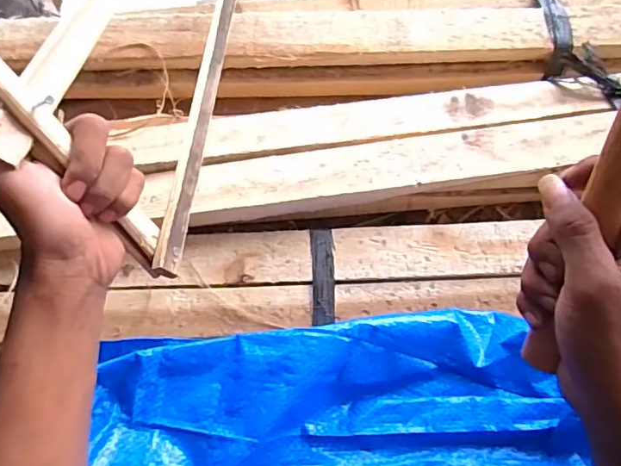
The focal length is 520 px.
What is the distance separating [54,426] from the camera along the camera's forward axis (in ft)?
0.983

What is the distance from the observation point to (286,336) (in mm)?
412

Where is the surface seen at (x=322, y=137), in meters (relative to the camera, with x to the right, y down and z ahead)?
(0.013, -0.096, 0.513)

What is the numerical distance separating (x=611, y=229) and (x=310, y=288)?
0.281m

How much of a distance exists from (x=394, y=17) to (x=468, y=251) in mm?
264

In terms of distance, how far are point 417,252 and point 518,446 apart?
18.2cm

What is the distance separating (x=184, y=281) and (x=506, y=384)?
0.299 metres

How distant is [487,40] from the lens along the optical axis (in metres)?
0.540

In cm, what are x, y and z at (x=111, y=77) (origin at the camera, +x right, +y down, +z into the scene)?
(-21.7, -17.1, 56.1)

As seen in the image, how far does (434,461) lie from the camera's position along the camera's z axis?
0.394 meters

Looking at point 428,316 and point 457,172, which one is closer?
point 428,316

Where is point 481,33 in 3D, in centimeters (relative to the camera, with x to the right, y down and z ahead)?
(18.2, -21.4, 54.1)

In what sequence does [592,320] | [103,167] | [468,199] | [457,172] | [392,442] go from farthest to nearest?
1. [468,199]
2. [457,172]
3. [392,442]
4. [103,167]
5. [592,320]

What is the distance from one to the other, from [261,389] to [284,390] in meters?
0.019

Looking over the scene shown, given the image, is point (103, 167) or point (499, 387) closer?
point (103, 167)

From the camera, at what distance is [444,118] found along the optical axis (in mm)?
510

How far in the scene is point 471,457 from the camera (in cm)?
39.0

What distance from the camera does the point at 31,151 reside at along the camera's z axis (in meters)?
0.296

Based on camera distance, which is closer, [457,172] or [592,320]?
[592,320]

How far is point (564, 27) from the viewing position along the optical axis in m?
0.533

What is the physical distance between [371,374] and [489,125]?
0.265 metres

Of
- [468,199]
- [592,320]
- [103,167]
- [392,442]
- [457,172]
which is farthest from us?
[468,199]

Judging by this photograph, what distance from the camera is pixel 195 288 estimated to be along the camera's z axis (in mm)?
499
